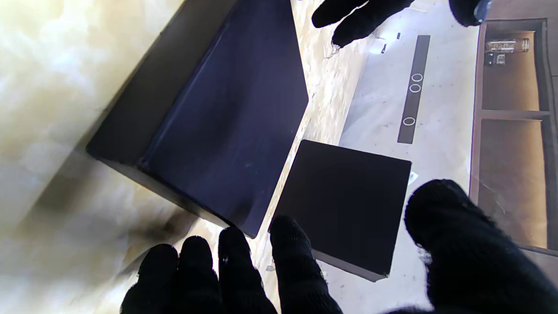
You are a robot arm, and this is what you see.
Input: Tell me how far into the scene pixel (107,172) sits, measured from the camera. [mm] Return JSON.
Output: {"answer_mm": 114}
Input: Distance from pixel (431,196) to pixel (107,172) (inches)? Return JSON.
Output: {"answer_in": 5.1}
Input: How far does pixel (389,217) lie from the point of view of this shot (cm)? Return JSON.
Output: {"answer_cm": 31.5}
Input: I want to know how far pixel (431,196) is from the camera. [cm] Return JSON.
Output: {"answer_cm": 8.0}
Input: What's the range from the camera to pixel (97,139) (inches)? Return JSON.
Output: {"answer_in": 4.0}
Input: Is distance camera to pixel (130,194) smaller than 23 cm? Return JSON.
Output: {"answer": true}
